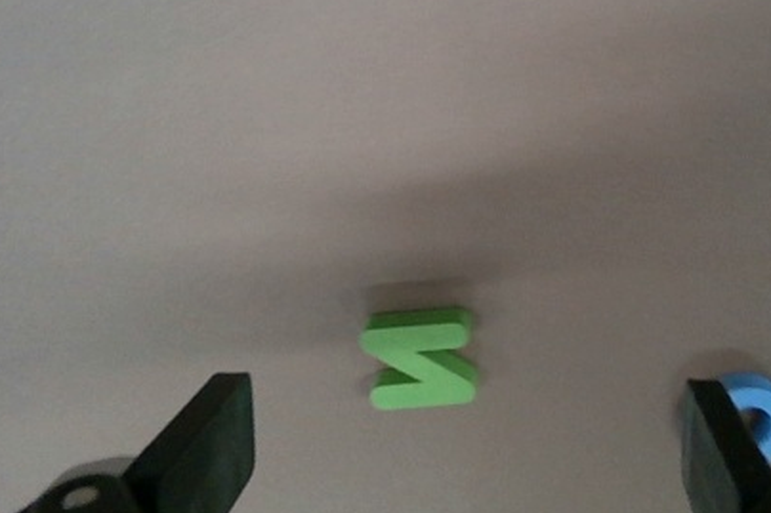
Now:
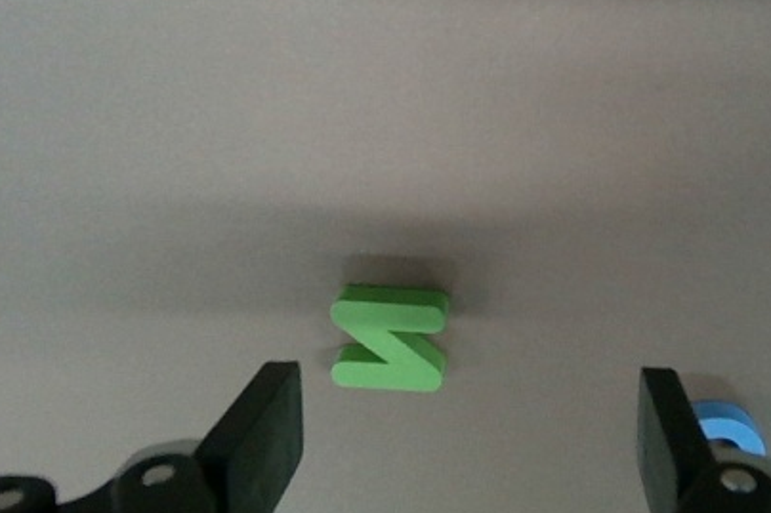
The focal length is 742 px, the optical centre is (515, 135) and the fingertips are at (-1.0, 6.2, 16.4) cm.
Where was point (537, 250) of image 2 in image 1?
[543, 256]
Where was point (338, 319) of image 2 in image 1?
[368, 347]
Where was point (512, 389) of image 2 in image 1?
[544, 390]
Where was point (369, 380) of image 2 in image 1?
[407, 400]
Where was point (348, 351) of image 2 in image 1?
[383, 376]
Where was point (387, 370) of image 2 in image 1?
[422, 389]
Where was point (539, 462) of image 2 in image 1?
[582, 456]
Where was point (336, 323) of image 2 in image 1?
[367, 350]
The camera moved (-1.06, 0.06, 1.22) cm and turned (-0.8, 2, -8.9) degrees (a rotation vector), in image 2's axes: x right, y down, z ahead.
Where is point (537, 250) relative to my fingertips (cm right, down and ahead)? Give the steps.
In image 1: (543, 256)
Lens distortion: small
Without the rotation = (543, 256) rotated by (0.8, -2, 8.9) degrees = (499, 246)
Shift in x = 499 - 537 = -38 px
Pixels from centre = 499 - 515 = -16 px
Depth = (focal length * move right - pixels from centre * move ahead) / shift = (742 * (-1.06) - (-16) * 1.22) / (-38) = (-786.52 - (-19.52)) / (-38) = -767 / (-38) = 20.2 cm
Right of the camera = (x - centre x) * depth / focal length = (537 - 515) * 20.2 / 742 = 0.6 cm
Down from the camera = (y - centre y) * depth / focal length = (250 - 135) * 20.2 / 742 = 3.1 cm
From the fingertips = (right, down, depth) - fingertips = (0.6, 3.1, 20.2) - (-1.0, 6.2, 16.4) = (1.6, -3.1, 3.8) cm
Would closing now pinch that exact spot? no
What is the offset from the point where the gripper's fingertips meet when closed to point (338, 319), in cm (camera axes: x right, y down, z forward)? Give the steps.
In image 1: (368, 347)
Lens distortion: small
Without the rotation = (368, 347) rotated by (0.8, -2, 8.9) degrees = (311, 310)
Shift in x = 311 - 338 = -27 px
Pixels from centre = 311 - 515 = -204 px
Depth = (focal length * move right - pixels from centre * move ahead) / shift = (742 * (-1.06) - (-204) * 1.22) / (-27) = (-786.52 - (-248.88)) / (-27) = -537.64 / (-27) = 19.9 cm
Right of the camera = (x - centre x) * depth / focal length = (338 - 515) * 19.9 / 742 = -4.7 cm
Down from the camera = (y - centre y) * depth / focal length = (319 - 135) * 19.9 / 742 = 4.9 cm
From the fingertips = (right, down, depth) - fingertips = (-4.7, 4.9, 19.9) - (-1.0, 6.2, 16.4) = (-3.7, -1.3, 3.5) cm
Would closing now pinch that exact spot? no
